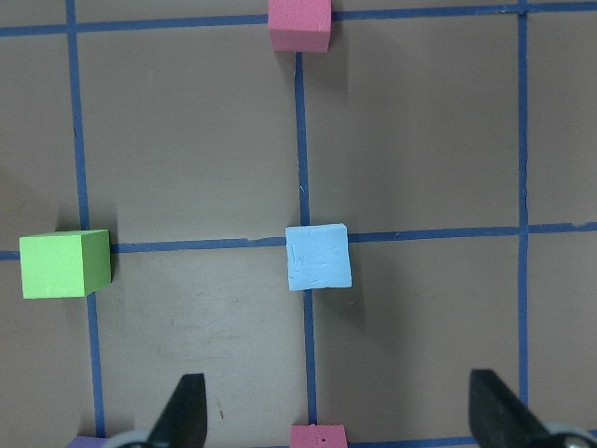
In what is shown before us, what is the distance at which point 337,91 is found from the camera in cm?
46.7

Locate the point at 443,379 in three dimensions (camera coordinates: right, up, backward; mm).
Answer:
(160, -173, -487)

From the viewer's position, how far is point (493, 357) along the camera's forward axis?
48.6cm

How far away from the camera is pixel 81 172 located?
470 mm

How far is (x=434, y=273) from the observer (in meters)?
0.479

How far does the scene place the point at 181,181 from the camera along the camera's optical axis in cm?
47.2

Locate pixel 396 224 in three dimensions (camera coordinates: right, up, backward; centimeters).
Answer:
(10.5, 0.1, -47.6)

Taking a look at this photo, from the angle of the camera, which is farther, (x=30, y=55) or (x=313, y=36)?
(x=30, y=55)

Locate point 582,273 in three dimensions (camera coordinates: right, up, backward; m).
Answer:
(0.314, -0.054, -0.481)

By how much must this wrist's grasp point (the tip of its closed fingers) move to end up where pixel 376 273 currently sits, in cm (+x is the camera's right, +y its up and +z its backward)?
(7.1, 0.4, -31.9)

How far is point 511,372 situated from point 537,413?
0.057 metres

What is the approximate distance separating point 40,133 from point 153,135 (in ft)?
0.402

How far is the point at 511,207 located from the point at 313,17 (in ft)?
0.951

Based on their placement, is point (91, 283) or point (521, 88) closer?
point (91, 283)

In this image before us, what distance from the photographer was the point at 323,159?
47.1 centimetres

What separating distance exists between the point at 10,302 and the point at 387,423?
0.443 meters

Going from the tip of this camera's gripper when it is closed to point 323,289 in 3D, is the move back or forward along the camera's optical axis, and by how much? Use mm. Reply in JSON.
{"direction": "forward", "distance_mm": 320}

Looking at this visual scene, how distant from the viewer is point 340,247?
0.415 metres

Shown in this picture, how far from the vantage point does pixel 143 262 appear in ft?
1.564

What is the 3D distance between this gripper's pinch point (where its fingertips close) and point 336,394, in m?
0.354

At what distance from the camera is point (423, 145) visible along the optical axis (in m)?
0.471

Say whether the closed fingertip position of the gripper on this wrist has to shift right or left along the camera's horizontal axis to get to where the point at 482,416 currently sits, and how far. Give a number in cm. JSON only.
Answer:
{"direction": "right", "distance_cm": 4.4}

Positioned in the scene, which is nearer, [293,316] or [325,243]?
[325,243]

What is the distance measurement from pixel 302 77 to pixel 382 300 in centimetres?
25.8

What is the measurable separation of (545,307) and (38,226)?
56.8cm
